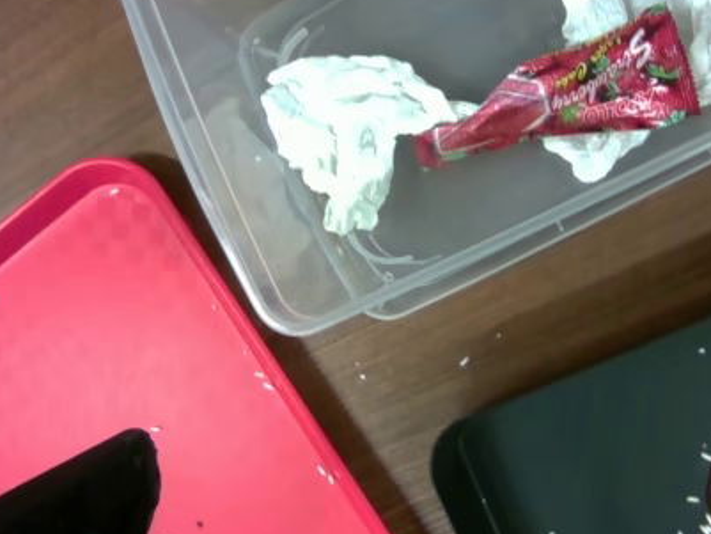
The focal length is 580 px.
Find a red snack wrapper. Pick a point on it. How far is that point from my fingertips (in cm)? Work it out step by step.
Where the fingertips would meet: pixel (431, 459), depth ≈ 9.5 cm
Red snack wrapper: pixel (612, 84), depth ≈ 27.1 cm
Ahead = object depth - fingertip depth = 27.1 - 9.5 = 17.6 cm
Right of the fingertips ≈ 8.5 cm
Down from the fingertips ≈ -11.2 cm
Straight-line distance = √(ahead² + right² + down²) = √(17.6² + 8.5² + (-11.2)²) = 22.5 cm
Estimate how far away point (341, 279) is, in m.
0.312
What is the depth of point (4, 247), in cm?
34.9
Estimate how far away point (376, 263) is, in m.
0.315
